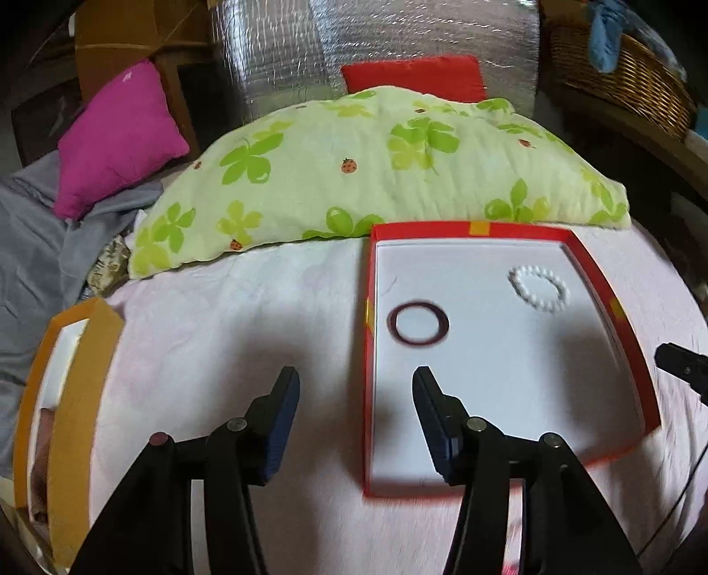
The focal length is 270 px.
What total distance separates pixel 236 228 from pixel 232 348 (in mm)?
157

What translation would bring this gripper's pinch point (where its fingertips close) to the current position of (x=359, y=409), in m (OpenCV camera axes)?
(0.005, 0.045, 0.063)

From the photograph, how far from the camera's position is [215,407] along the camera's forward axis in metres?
0.200

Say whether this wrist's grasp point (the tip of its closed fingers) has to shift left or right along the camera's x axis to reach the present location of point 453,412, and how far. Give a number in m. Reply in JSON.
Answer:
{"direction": "right", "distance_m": 0.034}

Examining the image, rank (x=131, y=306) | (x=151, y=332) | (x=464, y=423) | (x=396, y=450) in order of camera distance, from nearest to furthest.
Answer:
(x=464, y=423)
(x=396, y=450)
(x=151, y=332)
(x=131, y=306)

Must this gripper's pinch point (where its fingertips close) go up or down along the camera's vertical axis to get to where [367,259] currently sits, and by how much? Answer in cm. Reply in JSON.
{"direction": "up", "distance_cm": 8.4}

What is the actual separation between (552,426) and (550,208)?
30.2 cm

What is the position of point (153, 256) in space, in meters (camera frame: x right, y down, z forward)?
(-0.295, -0.070, 0.317)

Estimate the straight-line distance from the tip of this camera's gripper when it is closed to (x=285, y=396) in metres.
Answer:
0.043

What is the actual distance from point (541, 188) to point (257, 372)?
0.410 m

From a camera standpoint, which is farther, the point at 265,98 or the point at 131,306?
the point at 265,98

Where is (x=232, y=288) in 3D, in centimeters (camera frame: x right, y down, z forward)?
(-14.3, -1.8, 29.7)

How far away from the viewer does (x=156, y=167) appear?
442 millimetres

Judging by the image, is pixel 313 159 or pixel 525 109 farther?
pixel 525 109

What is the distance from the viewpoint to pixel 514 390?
17.8cm

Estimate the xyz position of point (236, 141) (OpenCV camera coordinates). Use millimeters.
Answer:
(-180, -248, 334)

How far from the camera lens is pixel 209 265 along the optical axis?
1.108 feet

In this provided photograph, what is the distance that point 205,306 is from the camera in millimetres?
284

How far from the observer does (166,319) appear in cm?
27.8

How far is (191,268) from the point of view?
0.341 metres

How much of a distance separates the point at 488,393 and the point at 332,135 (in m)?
0.335

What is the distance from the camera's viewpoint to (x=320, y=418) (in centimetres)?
19.1

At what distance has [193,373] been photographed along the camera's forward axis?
0.224m

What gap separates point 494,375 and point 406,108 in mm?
416

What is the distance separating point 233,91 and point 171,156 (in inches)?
15.44

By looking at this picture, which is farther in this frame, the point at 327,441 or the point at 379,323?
the point at 379,323

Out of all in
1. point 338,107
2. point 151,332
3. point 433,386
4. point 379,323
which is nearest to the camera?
point 433,386
